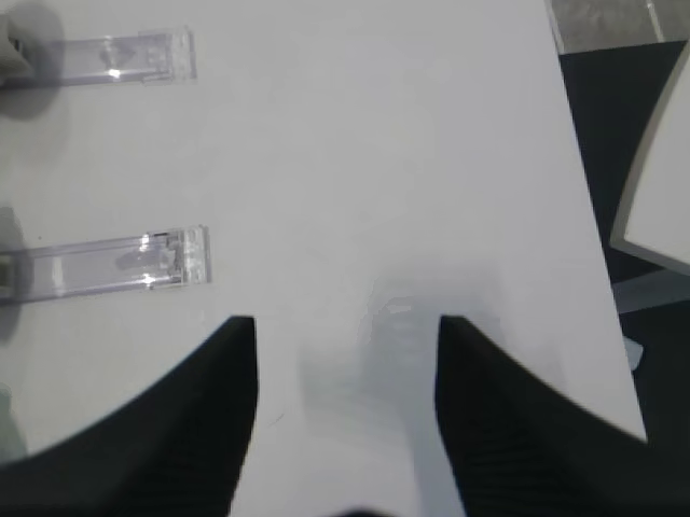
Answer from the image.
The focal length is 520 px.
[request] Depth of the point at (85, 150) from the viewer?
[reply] It's about 35.6cm away.
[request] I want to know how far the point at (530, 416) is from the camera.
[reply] The depth is 7.7cm.
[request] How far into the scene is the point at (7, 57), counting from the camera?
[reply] I'd estimate 33.8cm.
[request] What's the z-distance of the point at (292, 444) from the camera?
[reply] It's about 32.8cm away.
